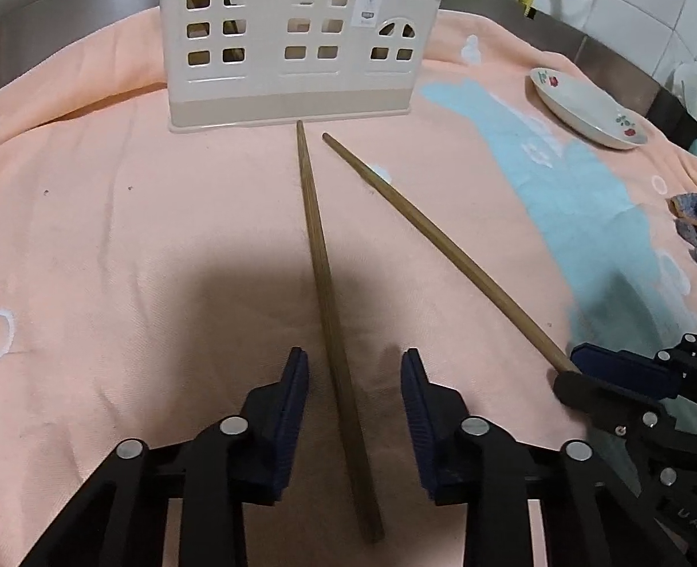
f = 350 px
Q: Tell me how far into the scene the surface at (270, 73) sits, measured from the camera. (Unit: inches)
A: 7.6
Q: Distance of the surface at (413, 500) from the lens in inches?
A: 4.2
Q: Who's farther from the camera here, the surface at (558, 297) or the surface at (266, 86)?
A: surface at (266, 86)
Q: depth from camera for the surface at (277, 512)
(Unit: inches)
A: 3.8
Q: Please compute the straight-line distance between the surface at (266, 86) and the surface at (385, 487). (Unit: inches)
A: 9.0
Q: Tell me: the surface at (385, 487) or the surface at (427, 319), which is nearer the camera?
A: surface at (385, 487)
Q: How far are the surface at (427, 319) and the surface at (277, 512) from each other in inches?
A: 3.9
